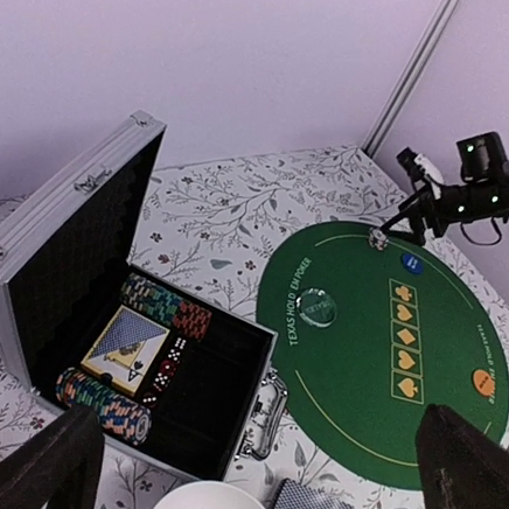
[INFO] sideways and up-down end effector shift to the white bowl at pixel (x=204, y=497): Left: 50 mm, then down: 261 mm.
[INFO] gripper advance to level with the white bowl at pixel (x=204, y=497): 107 mm.
